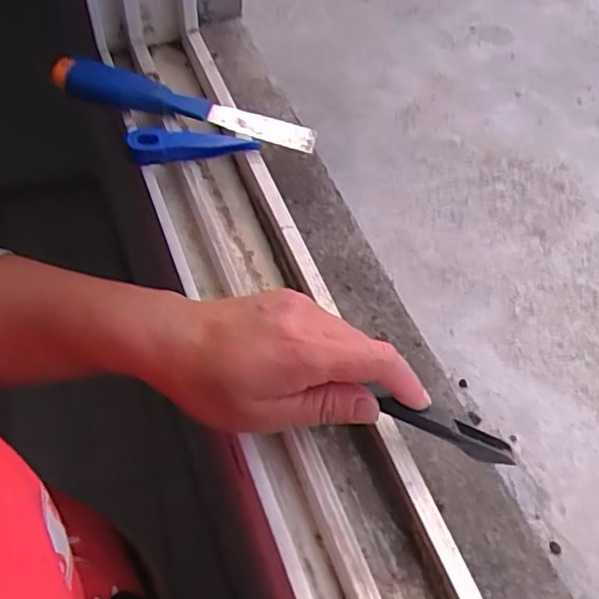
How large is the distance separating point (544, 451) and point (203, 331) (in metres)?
2.137

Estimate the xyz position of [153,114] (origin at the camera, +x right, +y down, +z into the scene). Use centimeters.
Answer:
(-9.9, -12.5, 43.3)

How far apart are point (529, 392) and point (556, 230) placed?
2.989ft

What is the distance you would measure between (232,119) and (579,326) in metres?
2.297

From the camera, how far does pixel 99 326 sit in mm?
326

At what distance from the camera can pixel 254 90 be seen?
0.509 meters

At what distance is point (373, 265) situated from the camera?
0.424m

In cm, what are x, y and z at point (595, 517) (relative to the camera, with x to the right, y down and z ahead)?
(102.6, 75.7, 222.3)

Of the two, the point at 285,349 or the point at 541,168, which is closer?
the point at 285,349

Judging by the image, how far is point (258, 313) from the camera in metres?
0.308

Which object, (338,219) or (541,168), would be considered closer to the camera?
(338,219)

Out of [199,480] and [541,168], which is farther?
[541,168]

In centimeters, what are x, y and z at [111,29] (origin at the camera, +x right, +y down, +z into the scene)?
(-14.1, -20.3, 48.1)

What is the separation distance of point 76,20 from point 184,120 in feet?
0.437

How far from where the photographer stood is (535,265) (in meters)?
2.666

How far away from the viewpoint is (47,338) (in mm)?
336

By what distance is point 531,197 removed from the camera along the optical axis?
2741 millimetres

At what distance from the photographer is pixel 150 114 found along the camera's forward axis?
435 mm

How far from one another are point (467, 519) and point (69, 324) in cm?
23.3

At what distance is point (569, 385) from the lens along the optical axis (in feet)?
7.355

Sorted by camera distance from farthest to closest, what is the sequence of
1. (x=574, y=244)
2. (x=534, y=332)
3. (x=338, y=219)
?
(x=574, y=244) → (x=534, y=332) → (x=338, y=219)

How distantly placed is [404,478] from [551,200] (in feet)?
8.626

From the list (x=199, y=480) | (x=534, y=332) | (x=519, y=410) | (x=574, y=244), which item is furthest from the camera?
(x=574, y=244)
